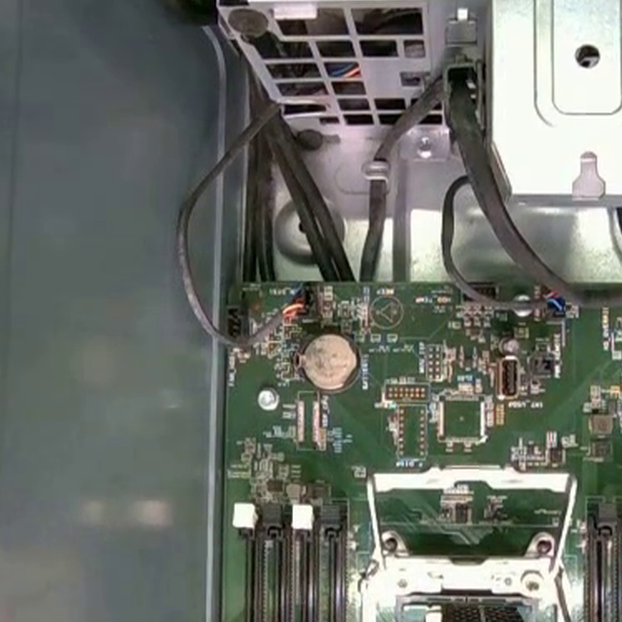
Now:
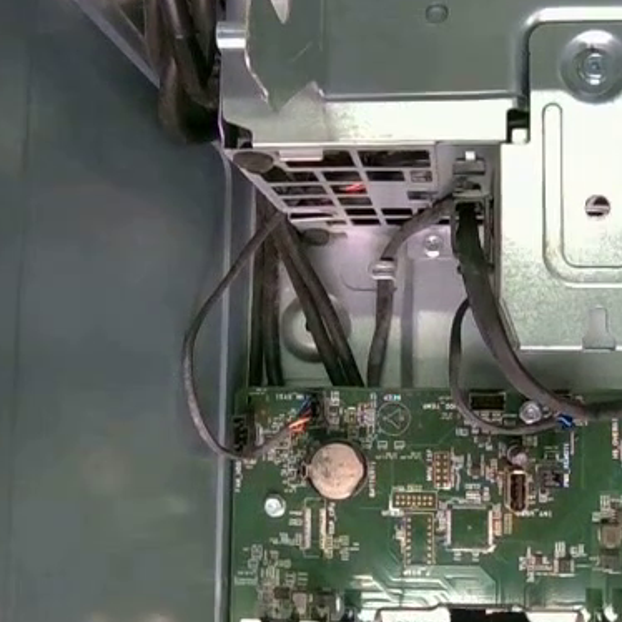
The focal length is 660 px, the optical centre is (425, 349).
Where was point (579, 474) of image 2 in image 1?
[570, 366]
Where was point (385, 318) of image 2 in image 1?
[378, 218]
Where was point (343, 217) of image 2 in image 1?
[336, 111]
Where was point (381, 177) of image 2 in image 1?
[375, 51]
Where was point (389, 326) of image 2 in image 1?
[383, 227]
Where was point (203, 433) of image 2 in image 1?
[197, 311]
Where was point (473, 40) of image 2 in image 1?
out of view
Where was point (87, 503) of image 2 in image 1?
[83, 339]
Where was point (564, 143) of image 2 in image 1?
out of view
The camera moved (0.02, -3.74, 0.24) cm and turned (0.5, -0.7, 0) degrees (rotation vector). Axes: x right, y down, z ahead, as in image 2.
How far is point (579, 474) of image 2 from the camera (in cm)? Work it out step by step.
Match in image 1: (570, 366)
Lens distortion: small
With the camera's turn undone = (570, 366) rotated by (-0.5, 0.7, 0) degrees = (579, 372)
Disparity in y = 372 - 474 = -102 px
Pixels from centre = 372 - 349 = 23 px
Depth = (focal length * move down - pixels from centre * move ahead) / disparity = (660 * (-3.74) - 23 * 0.24) / (-102) = (-2468.4 - 5.52) / (-102) = -2473.92 / (-102) = 24.3 cm
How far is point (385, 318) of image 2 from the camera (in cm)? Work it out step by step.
Match in image 1: (378, 218)
Lens distortion: small
With the camera's turn undone = (378, 218) rotated by (-0.5, 0.7, 0) degrees = (386, 224)
Disparity in y = 224 - 318 = -94 px
Pixels from centre = 224 - 349 = -125 px
Depth = (focal length * move down - pixels from centre * move ahead) / disparity = (660 * (-3.74) - (-125) * 0.24) / (-94) = (-2468.4 - (-30)) / (-94) = -2438.4 / (-94) = 25.9 cm
